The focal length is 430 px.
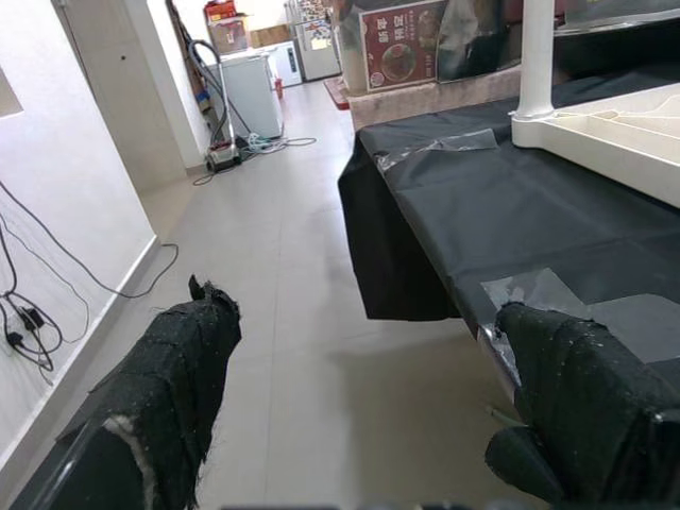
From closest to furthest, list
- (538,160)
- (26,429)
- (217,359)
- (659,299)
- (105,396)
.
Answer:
(105,396)
(217,359)
(659,299)
(538,160)
(26,429)

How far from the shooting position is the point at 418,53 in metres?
1.16

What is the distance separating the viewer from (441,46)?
1.14 m

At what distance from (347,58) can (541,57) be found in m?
0.75

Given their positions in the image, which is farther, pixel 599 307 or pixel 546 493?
pixel 599 307

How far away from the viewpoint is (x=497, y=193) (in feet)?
1.60

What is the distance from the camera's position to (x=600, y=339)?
0.08 metres

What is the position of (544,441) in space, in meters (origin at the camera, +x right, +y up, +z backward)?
(0.040, -0.037, -0.085)

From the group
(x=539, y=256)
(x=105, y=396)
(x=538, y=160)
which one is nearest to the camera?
(x=105, y=396)

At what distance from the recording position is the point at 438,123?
0.79 m

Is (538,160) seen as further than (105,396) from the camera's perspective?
Yes

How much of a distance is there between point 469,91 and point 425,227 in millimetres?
875

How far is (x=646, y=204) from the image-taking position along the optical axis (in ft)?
1.33

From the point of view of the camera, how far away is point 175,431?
71 mm

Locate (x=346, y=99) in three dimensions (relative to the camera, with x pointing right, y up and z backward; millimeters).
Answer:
(8, 430, -1200)

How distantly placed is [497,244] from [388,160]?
1.021 feet

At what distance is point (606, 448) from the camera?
0.07 metres

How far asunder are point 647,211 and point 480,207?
0.15 m

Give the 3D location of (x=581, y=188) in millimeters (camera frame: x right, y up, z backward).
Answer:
(253, 70, -461)

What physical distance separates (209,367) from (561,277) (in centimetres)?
31.5

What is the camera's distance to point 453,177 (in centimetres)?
55.5

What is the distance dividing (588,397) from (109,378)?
3.11 inches

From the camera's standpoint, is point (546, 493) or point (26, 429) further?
point (26, 429)
